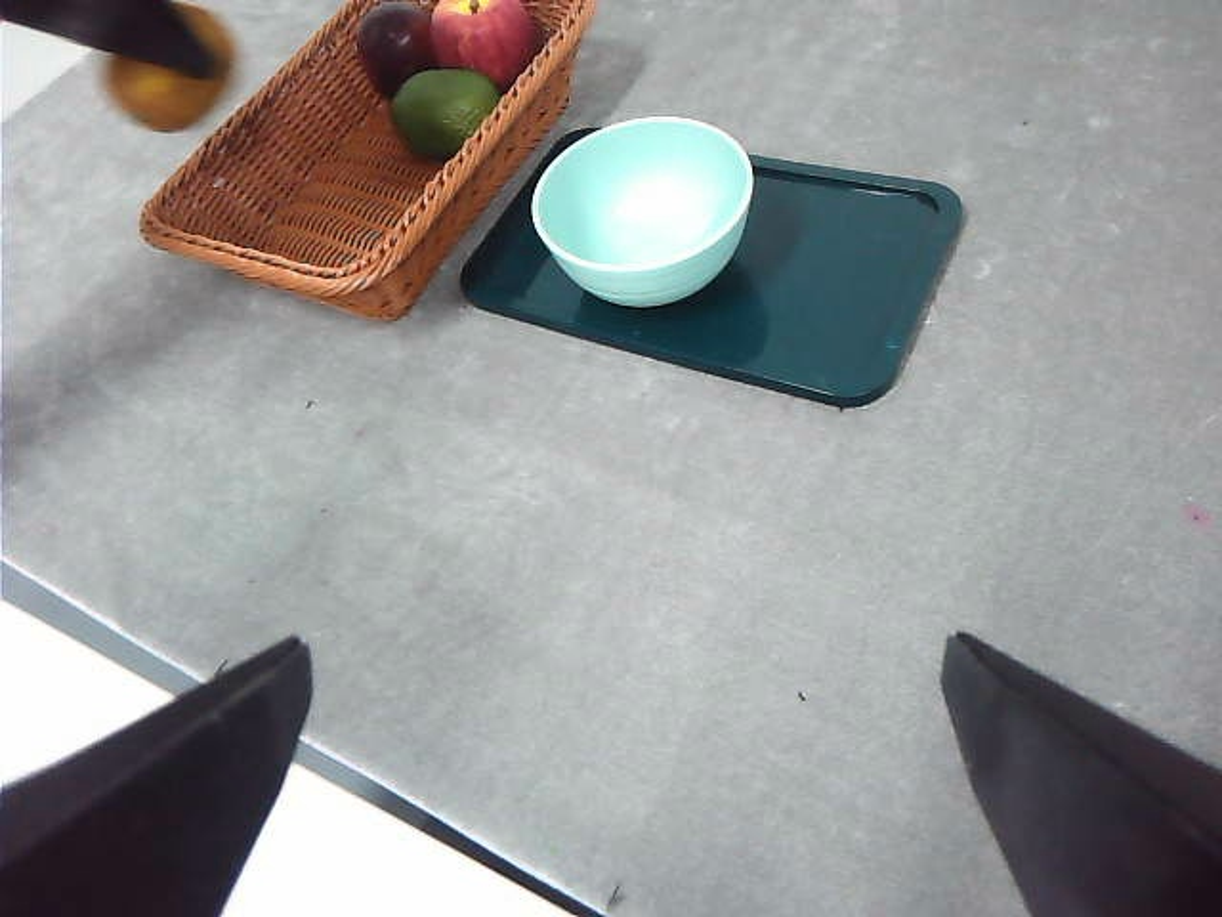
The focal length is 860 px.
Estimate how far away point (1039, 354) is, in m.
0.432
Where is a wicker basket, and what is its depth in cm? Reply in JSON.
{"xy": [308, 199], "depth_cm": 59.2}
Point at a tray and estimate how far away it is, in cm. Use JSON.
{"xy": [812, 314], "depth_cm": 46.8}
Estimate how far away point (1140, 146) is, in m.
0.497
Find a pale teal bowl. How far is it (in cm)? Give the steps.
Position in the image: (638, 209)
Edges: (560, 267), (740, 147)
Span in the image = sqrt((740 - 560)^2 + (267 - 147)^2) = 216 px
Real span ≈ 11.7 cm
Depth = focal length * real span / span in the image = 860 * 11.7 / 216 = 46.6 cm
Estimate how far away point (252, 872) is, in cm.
36.3
